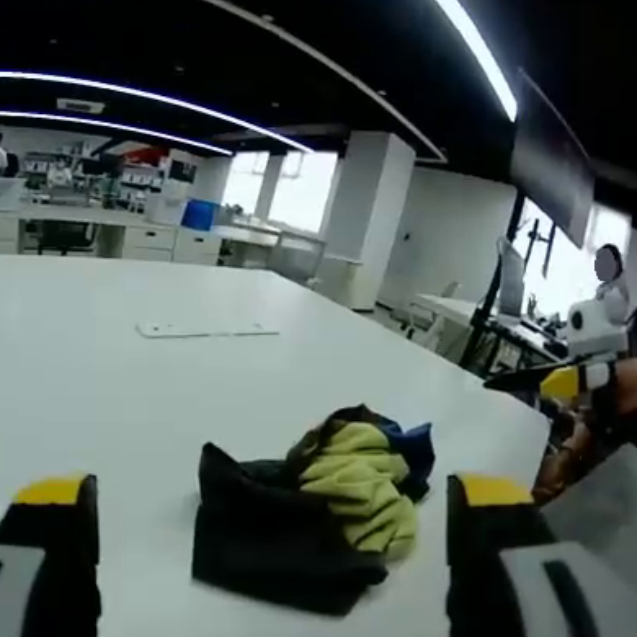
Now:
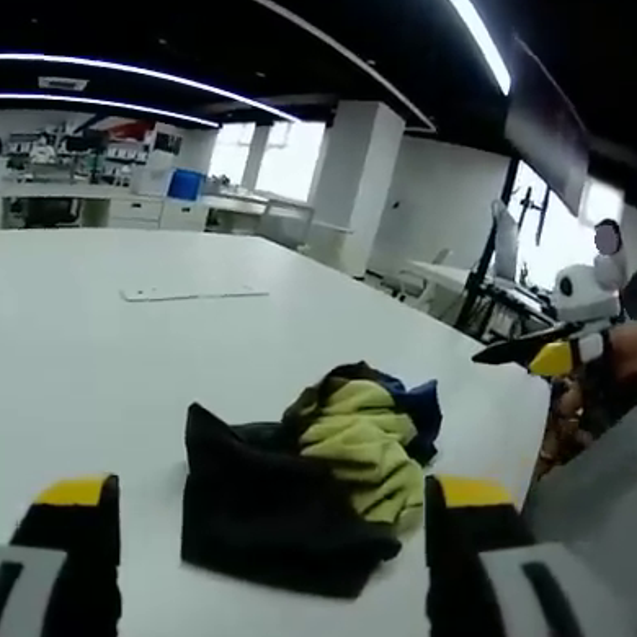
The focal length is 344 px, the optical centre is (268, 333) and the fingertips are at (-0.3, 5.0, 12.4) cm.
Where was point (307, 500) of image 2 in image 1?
[305, 530]
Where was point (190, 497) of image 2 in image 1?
[201, 524]
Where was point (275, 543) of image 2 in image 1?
[275, 566]
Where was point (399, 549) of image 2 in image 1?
[385, 576]
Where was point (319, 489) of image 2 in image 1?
[316, 521]
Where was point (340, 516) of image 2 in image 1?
[334, 546]
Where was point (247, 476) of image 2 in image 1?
[252, 507]
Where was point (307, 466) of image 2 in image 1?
[306, 500]
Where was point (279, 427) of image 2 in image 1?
[283, 465]
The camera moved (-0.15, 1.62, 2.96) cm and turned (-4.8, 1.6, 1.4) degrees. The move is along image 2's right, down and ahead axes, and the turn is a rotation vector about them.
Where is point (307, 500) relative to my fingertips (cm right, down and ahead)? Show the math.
In image 1: (305, 530)
Lens distortion: too large to triangulate
Depth by eye ≈ 21.7 cm
Right of the camera ≈ 2.8 cm
Down from the camera ≈ 11.6 cm
Offset = (right, down, depth) - fingertips = (2.8, 11.6, 21.7) - (-0.3, 5.0, 12.4) = (3.1, 6.6, 9.3) cm
Would closing now pinch that exact spot? no
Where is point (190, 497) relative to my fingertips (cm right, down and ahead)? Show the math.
In image 1: (201, 524)
Lens distortion: too large to triangulate
Depth by eye ≈ 21.6 cm
Right of the camera ≈ -5.4 cm
Down from the camera ≈ 11.4 cm
Offset = (right, down, depth) - fingertips = (-5.4, 11.4, 21.6) - (-0.3, 5.0, 12.4) = (-5.1, 6.4, 9.2) cm
Would closing now pinch that exact spot? no
